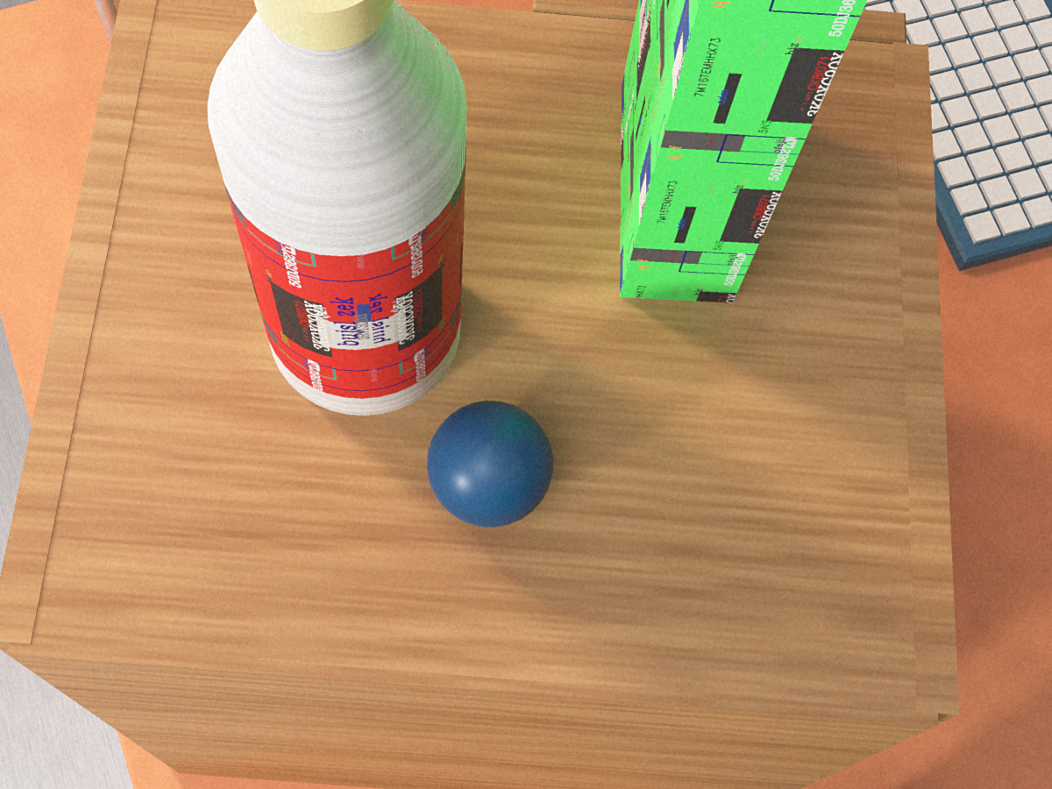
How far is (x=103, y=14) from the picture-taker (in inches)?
27.43

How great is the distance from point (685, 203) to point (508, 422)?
83 millimetres

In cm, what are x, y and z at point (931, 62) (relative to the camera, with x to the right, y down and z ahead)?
(24.6, -20.1, 86.2)

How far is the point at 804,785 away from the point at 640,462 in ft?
0.68

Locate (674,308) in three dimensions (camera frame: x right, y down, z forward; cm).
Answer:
(5.0, -2.9, 47.8)

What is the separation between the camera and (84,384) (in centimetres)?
45.7

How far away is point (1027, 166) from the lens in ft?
2.76

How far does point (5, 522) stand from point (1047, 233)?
1165 mm

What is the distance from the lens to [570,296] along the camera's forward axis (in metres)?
0.48

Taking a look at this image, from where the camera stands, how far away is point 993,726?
2.405 feet

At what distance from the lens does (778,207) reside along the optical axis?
0.49 meters

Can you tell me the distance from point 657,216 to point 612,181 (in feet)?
0.24

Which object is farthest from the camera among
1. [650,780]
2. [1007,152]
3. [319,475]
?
[1007,152]

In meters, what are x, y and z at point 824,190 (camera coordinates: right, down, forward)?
(0.105, -0.071, 0.498)

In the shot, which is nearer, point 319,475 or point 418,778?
point 319,475

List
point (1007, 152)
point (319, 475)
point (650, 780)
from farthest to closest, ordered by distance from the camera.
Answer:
1. point (1007, 152)
2. point (650, 780)
3. point (319, 475)

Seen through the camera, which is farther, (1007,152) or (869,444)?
(1007,152)

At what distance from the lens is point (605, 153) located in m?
0.50

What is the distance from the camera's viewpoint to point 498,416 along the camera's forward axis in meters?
0.42

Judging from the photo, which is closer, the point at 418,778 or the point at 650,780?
the point at 650,780

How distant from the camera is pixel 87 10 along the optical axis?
86.3cm

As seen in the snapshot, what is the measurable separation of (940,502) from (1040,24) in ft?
1.73

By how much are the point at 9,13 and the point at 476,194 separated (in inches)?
19.66
